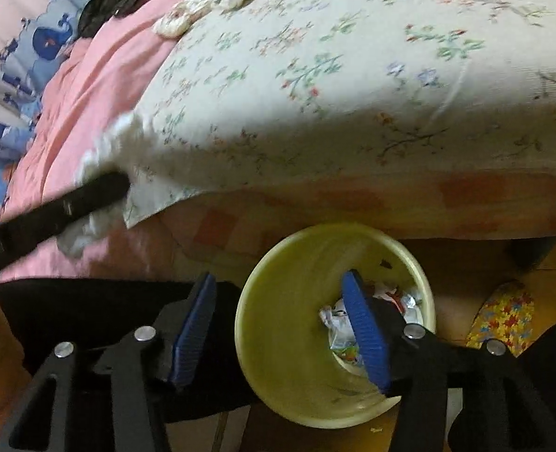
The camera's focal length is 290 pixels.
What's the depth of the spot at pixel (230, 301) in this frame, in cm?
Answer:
I'd say 38.2 cm.
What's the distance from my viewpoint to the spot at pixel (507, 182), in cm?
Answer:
Around 16.5 cm.
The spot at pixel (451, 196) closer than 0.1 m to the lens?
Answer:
nope
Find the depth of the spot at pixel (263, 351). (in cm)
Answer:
Approximately 33.0 cm.
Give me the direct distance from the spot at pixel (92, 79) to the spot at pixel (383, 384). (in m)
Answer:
Just about 0.495 m.
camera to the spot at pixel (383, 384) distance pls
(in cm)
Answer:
Depth: 6.7 cm.
